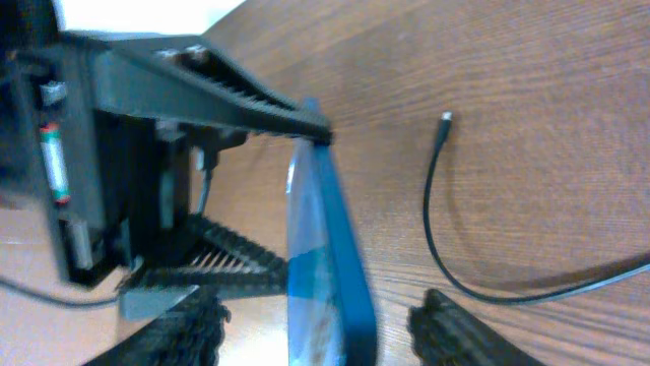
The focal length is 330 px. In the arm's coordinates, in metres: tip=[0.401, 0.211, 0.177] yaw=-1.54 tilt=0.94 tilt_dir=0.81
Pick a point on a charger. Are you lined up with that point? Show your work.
Charger: at (444, 129)
Spot straight below the gripper: (509, 270)
Gap right in the picture ≈ -0.037 m
Gap up in the picture ≈ 0.109 m
Picture right, in the arm's axes = (cos(yaw), sin(yaw)) = (cos(-1.54), sin(-1.54)) = (0.031, -1.000)
Picture up, in the arm's axes = (-sin(yaw), cos(yaw)) = (1.000, 0.031)
Move = gap right × picture right + gap up × picture up = -0.037 × (0.031, -1.000) + 0.109 × (1.000, 0.031) = (0.108, 0.040) m
Goal = tip + move = (0.401, 0.211) + (0.108, 0.040) = (0.509, 0.251) m
Length of the move = √(0.108² + 0.040²) = 0.115 m
Lined up (within 0.02 m)? 0.115 ≥ 0.02, so no
